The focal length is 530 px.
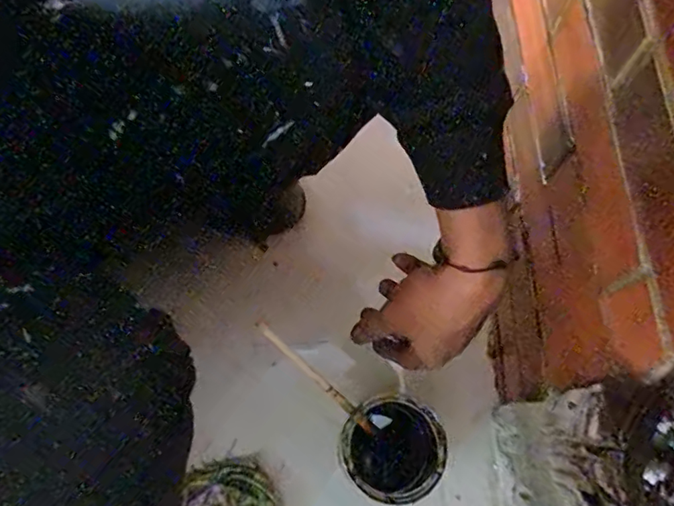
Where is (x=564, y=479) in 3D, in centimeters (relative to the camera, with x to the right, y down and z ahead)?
(20.0, 19.9, 46.6)

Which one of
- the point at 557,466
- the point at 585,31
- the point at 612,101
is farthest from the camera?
the point at 557,466

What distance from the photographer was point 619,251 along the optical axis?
0.404m

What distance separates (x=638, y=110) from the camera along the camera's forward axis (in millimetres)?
350

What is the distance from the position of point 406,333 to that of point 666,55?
0.799 feet

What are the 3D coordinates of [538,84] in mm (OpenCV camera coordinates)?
(190, -158, 498)

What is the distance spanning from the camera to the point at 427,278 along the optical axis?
357 mm

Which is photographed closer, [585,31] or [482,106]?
[482,106]

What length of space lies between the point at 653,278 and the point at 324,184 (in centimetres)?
48.0

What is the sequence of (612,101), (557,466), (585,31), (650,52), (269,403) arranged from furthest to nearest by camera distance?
(269,403) > (557,466) > (585,31) > (612,101) > (650,52)

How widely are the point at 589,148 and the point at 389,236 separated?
1.230ft

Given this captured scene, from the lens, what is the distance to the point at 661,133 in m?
0.324

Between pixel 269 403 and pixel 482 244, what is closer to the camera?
pixel 482 244

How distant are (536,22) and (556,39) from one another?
52mm

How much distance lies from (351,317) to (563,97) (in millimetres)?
467

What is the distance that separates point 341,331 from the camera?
0.829 m

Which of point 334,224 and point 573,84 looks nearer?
point 573,84

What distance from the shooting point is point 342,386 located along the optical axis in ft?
2.671

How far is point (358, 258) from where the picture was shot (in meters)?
0.800

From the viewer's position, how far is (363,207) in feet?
2.492

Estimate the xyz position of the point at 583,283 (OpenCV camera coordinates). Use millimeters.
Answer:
(204, 25, 437)

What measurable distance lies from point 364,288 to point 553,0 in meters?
0.463

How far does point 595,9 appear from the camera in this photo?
406 mm
